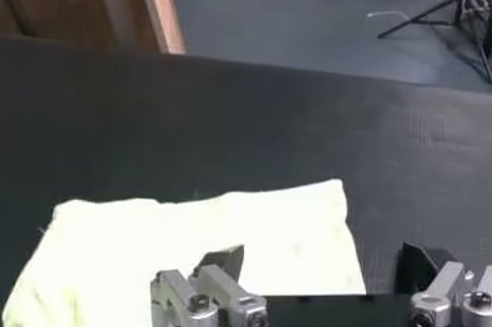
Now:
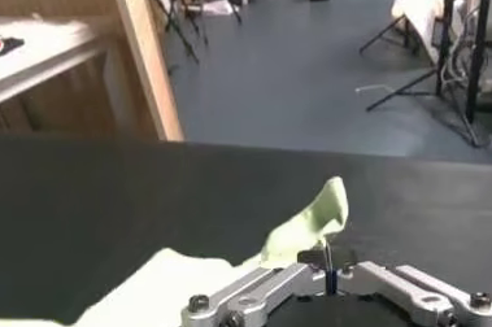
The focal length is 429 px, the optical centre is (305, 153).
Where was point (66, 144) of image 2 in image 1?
[58, 52]
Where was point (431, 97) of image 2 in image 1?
[448, 28]
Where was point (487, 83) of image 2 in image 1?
out of view
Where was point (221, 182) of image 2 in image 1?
[238, 105]
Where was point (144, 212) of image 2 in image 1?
[150, 135]
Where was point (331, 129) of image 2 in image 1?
[340, 55]
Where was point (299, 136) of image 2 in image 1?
[306, 62]
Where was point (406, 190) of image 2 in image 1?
[455, 125]
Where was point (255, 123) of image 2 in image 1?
[260, 45]
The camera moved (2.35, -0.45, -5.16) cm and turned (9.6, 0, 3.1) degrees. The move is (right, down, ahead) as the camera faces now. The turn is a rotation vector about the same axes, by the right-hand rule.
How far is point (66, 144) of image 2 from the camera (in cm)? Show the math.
Same point in image 1: (58, 52)
Lens distortion: small
With the camera's turn undone = (58, 52) rotated by (-9.6, 0, -3.1) degrees = (60, 139)
Shift in x = 60 − 66 = -6 px, too small to triangulate
Depth by eye ≈ 46.2 cm
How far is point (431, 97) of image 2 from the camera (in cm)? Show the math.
Same point in image 1: (448, 28)
Lens distortion: small
With the camera's turn undone = (448, 28) rotated by (-9.6, 0, -3.1) degrees = (438, 96)
Shift in x = 438 − 431 = 7 px, too small to triangulate
Depth by eye ≈ 237.4 cm
